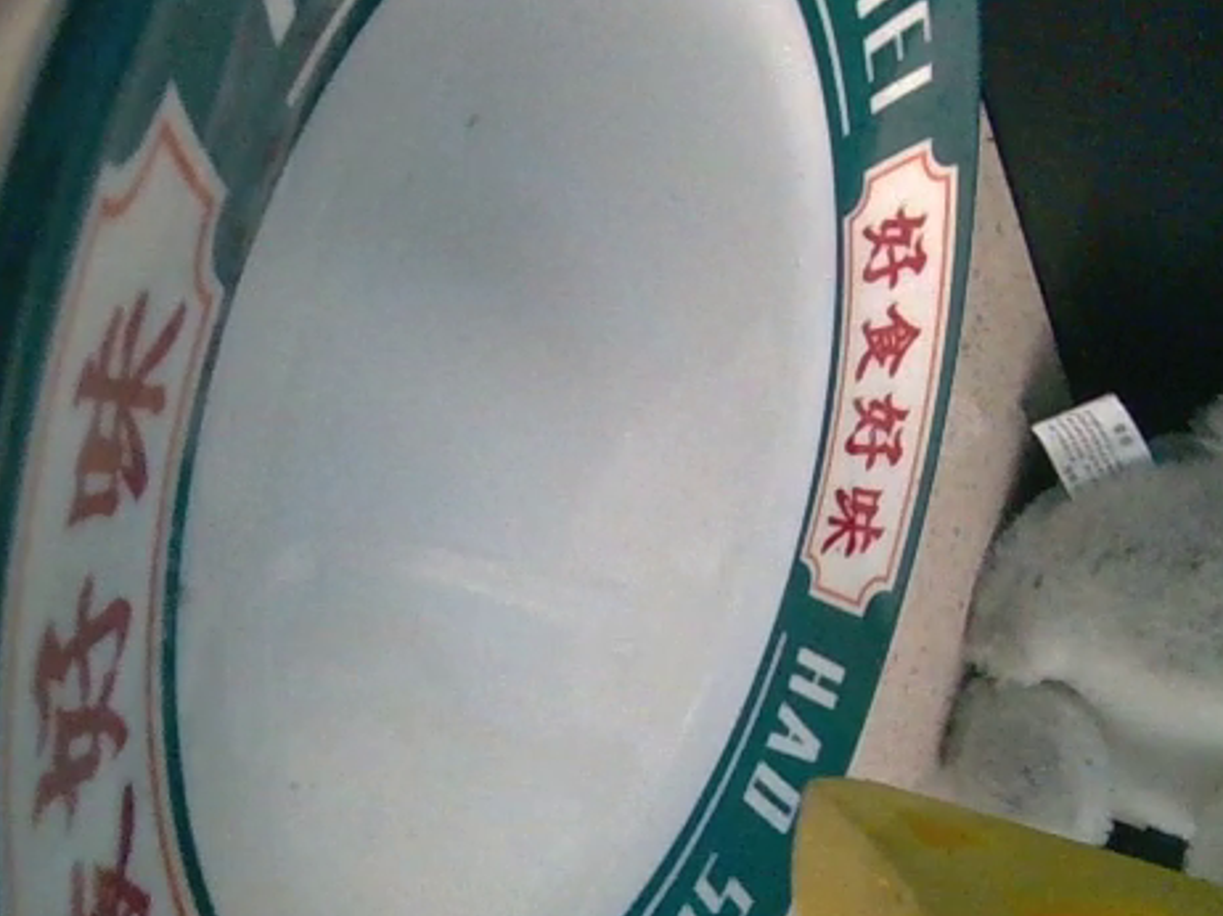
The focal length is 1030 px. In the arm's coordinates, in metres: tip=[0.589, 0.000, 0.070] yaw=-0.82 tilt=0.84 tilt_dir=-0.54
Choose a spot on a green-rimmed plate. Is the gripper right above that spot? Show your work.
Green-rimmed plate: at (459, 345)
Spot straight below the gripper: (222, 680)
Gap right in the picture: about 0.042 m
Gap up in the picture: about 0.035 m
Picture right, in the arm's axes = (cos(yaw), sin(yaw)) = (cos(-0.82), sin(-0.82)) = (0.682, -0.731)
Picture up, in the arm's axes = (-sin(yaw), cos(yaw)) = (0.731, 0.682)
Move = gap right * picture right + gap up * picture up = 0.042 * (0.682, -0.731) + 0.035 * (0.731, 0.682) = (0.054, -0.007) m
Goal = tip + move = (0.589, 0.000) + (0.054, -0.007) = (0.643, -0.007) m
Distance to move = sqrt(0.054^2 + (-0.007)^2) = 0.054 m
Lined up (within 0.02 m)? 0.054 >= 0.02, so no
